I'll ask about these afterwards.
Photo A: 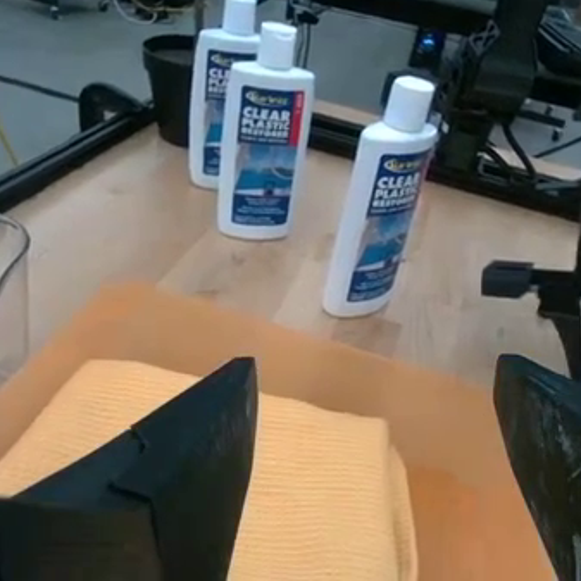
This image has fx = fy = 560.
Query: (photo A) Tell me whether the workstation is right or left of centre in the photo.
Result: left
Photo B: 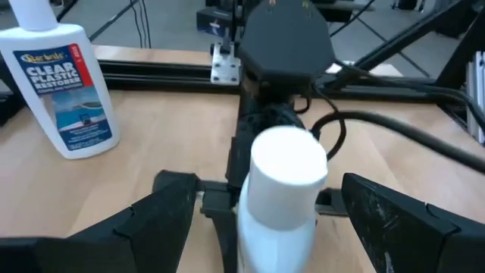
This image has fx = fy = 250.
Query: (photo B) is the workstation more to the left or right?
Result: left
